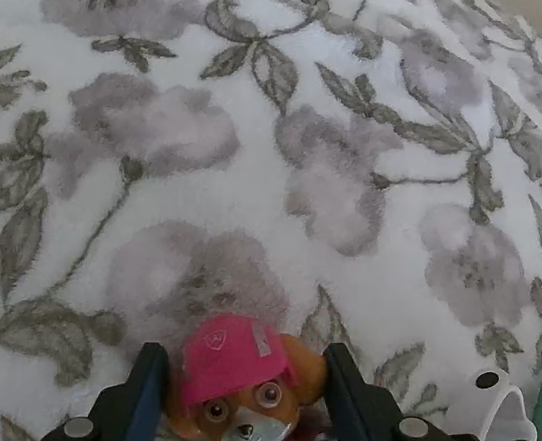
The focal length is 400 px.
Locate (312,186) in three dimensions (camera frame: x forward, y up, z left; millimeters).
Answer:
(156, 14, -16)

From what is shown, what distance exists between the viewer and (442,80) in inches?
7.66

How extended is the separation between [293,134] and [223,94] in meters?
0.03

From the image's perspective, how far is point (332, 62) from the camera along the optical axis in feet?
0.59

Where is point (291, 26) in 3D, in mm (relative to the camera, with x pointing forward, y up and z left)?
(178, 96, -11)

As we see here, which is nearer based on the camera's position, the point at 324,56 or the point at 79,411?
the point at 79,411

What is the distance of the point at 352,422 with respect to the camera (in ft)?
0.27

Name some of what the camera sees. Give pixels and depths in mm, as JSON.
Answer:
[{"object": "floral blanket", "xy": [140, 119], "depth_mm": 144}, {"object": "pink-and-orange toy puppy", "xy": [253, 421], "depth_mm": 92}]

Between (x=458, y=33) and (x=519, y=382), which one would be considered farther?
(x=458, y=33)

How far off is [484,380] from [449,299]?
0.04 meters

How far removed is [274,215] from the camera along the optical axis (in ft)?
0.48

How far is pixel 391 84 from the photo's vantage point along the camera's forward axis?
18.9 cm

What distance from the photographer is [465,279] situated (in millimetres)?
165

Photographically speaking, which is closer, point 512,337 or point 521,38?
point 512,337

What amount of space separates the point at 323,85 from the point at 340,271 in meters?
0.09

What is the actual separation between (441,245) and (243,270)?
92mm

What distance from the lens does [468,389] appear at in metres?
0.12

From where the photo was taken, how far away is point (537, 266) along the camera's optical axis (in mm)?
184
